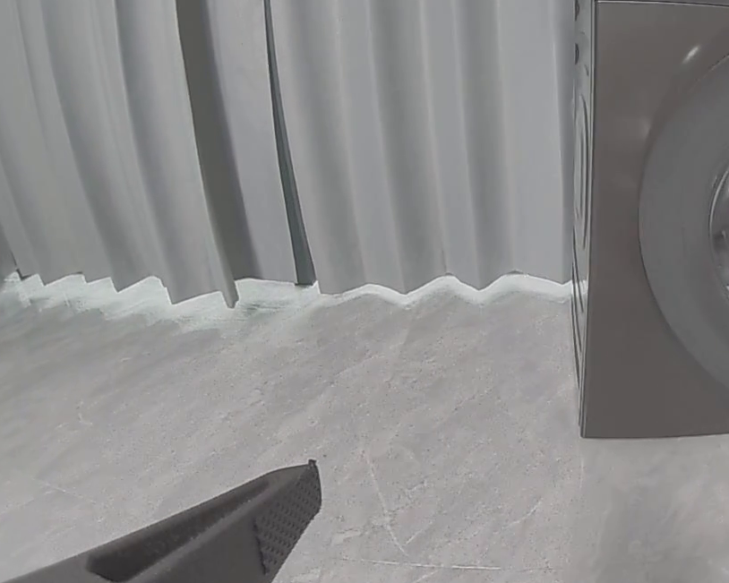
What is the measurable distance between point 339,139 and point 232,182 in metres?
0.336

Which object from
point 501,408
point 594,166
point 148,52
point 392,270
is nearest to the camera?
point 594,166

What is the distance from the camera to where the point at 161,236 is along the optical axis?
1286 millimetres

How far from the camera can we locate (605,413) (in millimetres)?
695

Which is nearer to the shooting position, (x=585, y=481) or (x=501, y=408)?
(x=585, y=481)

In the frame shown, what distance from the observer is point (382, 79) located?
3.447ft

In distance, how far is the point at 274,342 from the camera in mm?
1266

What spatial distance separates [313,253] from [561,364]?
2.408ft

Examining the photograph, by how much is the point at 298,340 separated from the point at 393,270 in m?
0.319

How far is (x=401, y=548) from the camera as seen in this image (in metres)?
0.684

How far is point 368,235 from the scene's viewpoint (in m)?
1.301

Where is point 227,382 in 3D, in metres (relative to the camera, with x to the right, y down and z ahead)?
(-0.328, 0.215, 1.144)

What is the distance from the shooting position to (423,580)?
0.628 metres

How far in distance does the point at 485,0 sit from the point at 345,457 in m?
1.013

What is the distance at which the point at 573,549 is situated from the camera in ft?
1.953

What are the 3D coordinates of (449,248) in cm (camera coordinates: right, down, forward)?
(22.8, -11.8, 126.8)

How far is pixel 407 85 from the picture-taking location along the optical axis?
1074 millimetres

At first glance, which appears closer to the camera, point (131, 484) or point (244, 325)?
point (131, 484)

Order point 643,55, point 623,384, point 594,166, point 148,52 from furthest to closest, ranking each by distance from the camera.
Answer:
point 148,52 > point 623,384 > point 594,166 > point 643,55

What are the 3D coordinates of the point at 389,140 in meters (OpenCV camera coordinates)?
(0.049, -0.370, 1.121)

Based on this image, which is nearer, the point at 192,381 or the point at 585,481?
the point at 585,481

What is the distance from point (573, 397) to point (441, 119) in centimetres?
71.4

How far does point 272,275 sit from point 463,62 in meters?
0.837
